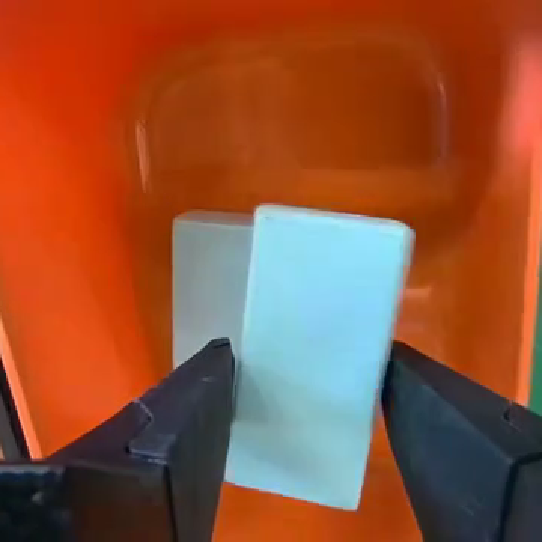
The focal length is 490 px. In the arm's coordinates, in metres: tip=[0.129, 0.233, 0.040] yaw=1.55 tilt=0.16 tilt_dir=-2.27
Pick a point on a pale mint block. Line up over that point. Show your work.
Pale mint block: at (321, 331)
Where the gripper would land: (308, 360)
Gap right in the picture ≈ 0.003 m
Gap up in the picture ≈ 0.012 m
Picture right, in the arm's axes = (cos(yaw), sin(yaw)) = (cos(1.55), sin(1.55)) = (0.021, 1.000)
Picture up, in the arm's axes = (-sin(yaw), cos(yaw)) = (-1.000, 0.021)
Move = gap right × picture right + gap up × picture up = 0.003 × (0.021, 1.000) + 0.012 × (-1.000, 0.021) = (-0.012, 0.003) m
New position = tip + move = (0.129, 0.233) + (-0.012, 0.003) = (0.117, 0.236) m
Length of the move = √((-0.012)² + 0.003²) = 0.012 m
Already lined up (within 0.02 m)? 0.012 < 0.02, so yes
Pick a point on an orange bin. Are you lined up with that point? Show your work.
Orange bin: at (3, 179)
Where the gripper would land: (308, 360)
Gap right in the picture ≈ -0.055 m
Gap up in the picture ≈ 0.041 m
Picture right, in the arm's axes = (cos(yaw), sin(yaw)) = (cos(1.55), sin(1.55)) = (0.021, 1.000)
Picture up, in the arm's axes = (-sin(yaw), cos(yaw)) = (-1.000, 0.021)
Move = gap right × picture right + gap up × picture up = -0.055 × (0.021, 1.000) + 0.041 × (-1.000, 0.021) = (-0.042, -0.054) m
New position = tip + move = (0.129, 0.233) + (-0.042, -0.054) = (0.087, 0.179) m
Length of the move = √((-0.042)² + (-0.054)²) = 0.068 m
Lined up (within 0.02 m)? 0.068 ≥ 0.02, so no
